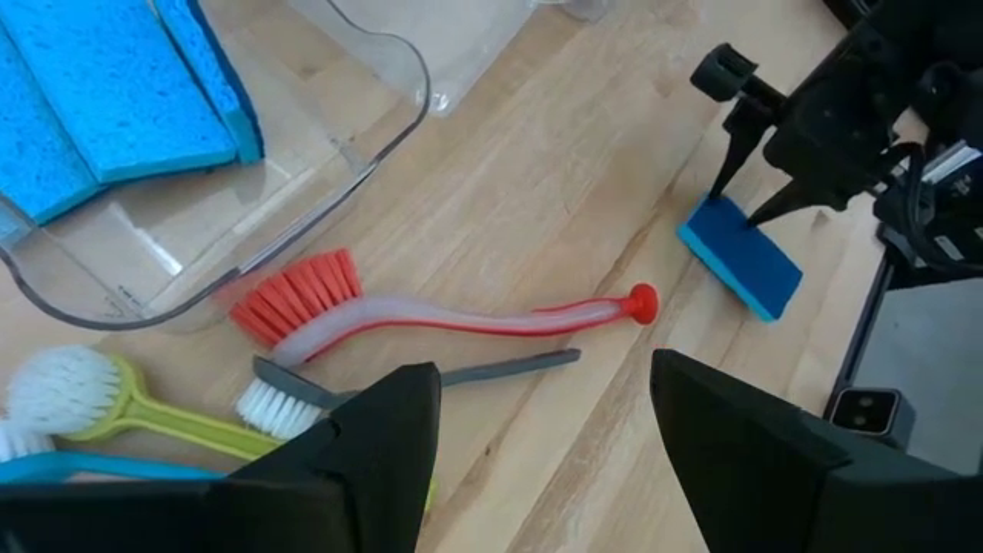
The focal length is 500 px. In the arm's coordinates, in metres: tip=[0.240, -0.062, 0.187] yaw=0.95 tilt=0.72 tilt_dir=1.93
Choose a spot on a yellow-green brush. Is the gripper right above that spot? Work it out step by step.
Yellow-green brush: pixel (140, 406)
Going straight down, the gripper lands at: (363, 388)
Offset right in the image ≈ -0.103 m
Offset up in the image ≈ -0.009 m
Image right, in the arm's axes = (cos(yaw), sin(yaw)) = (cos(0.95), sin(0.95)) = (0.582, 0.813)
Image up, in the arm's axes = (-sin(yaw), cos(yaw)) = (-0.813, 0.582)
Move = offset right · image right + offset up · image up = -0.103 · (0.582, 0.813) + (-0.009) · (-0.813, 0.582) = (-0.053, -0.089) m
Target = tip + move = (0.240, -0.062) + (-0.053, -0.089) = (0.187, -0.151) m
Length of the move = √((-0.053)² + (-0.089)²) = 0.104 m
Lined up (within 0.02 m)? 0.104 ≥ 0.02, so no
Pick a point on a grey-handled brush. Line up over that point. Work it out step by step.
Grey-handled brush: pixel (513, 366)
Going straight down, the gripper lands at: (363, 388)
Offset right in the image ≈ 0.088 m
Offset up in the image ≈ 0.013 m
Image right, in the arm's axes = (cos(yaw), sin(yaw)) = (cos(0.95), sin(0.95)) = (0.582, 0.813)
Image up, in the arm's axes = (-sin(yaw), cos(yaw)) = (-0.813, 0.582)
Move = offset right · image right + offset up · image up = 0.088 · (0.582, 0.813) + 0.013 · (-0.813, 0.582) = (0.041, 0.079) m
Target = tip + move = (0.240, -0.062) + (0.041, 0.079) = (0.281, 0.017) m
Length of the move = √(0.041² + 0.079²) = 0.089 m
Lined up before moving (within 0.02 m)? 0.089 ≥ 0.02, so no
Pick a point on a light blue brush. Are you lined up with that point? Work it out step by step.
Light blue brush: pixel (92, 467)
Going straight down, the gripper lands at: (363, 388)
Offset right in the image ≈ -0.118 m
Offset up in the image ≈ -0.036 m
Image right, in the arm's axes = (cos(yaw), sin(yaw)) = (cos(0.95), sin(0.95)) = (0.582, 0.813)
Image up, in the arm's axes = (-sin(yaw), cos(yaw)) = (-0.813, 0.582)
Move = offset right · image right + offset up · image up = -0.118 · (0.582, 0.813) + (-0.036) · (-0.813, 0.582) = (-0.039, -0.117) m
Target = tip + move = (0.240, -0.062) + (-0.039, -0.117) = (0.201, -0.179) m
Length of the move = √((-0.039)² + (-0.117)²) = 0.123 m
Lined up (within 0.02 m)? 0.123 ≥ 0.02, so no
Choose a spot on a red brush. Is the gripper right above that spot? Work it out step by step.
Red brush: pixel (447, 314)
Going straight down, the gripper lands at: (363, 388)
Offset right in the image ≈ 0.043 m
Offset up in the image ≈ 0.043 m
Image right, in the arm's axes = (cos(yaw), sin(yaw)) = (cos(0.95), sin(0.95)) = (0.582, 0.813)
Image up, in the arm's axes = (-sin(yaw), cos(yaw)) = (-0.813, 0.582)
Move = offset right · image right + offset up · image up = 0.043 · (0.582, 0.813) + 0.043 · (-0.813, 0.582) = (-0.010, 0.060) m
Target = tip + move = (0.240, -0.062) + (-0.010, 0.060) = (0.230, -0.002) m
Length of the move = √((-0.010)² + 0.060²) = 0.061 m
Lined up (within 0.02 m)? 0.061 ≥ 0.02, so no
